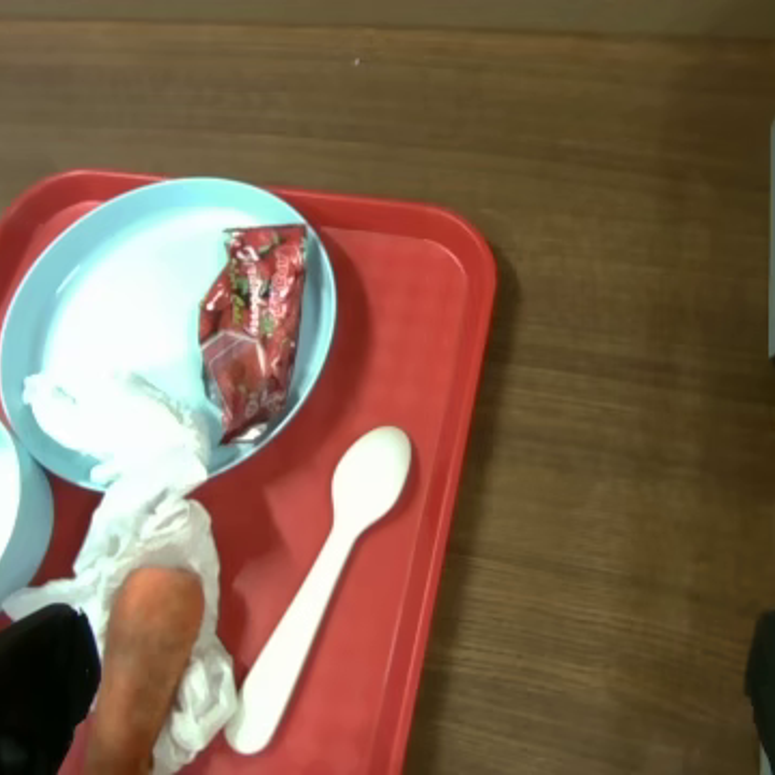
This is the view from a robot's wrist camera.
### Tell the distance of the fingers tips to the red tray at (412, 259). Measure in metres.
around 0.307 meters

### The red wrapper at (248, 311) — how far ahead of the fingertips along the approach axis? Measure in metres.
around 0.272 meters

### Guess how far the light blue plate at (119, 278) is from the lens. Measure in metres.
around 0.399 meters

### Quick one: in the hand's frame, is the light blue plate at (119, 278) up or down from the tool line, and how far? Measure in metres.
0.039 meters down

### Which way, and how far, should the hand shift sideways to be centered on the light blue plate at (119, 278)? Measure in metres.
0.172 meters to the left

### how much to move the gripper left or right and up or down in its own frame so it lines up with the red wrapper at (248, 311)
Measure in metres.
0.088 meters to the left, then 0.044 meters down

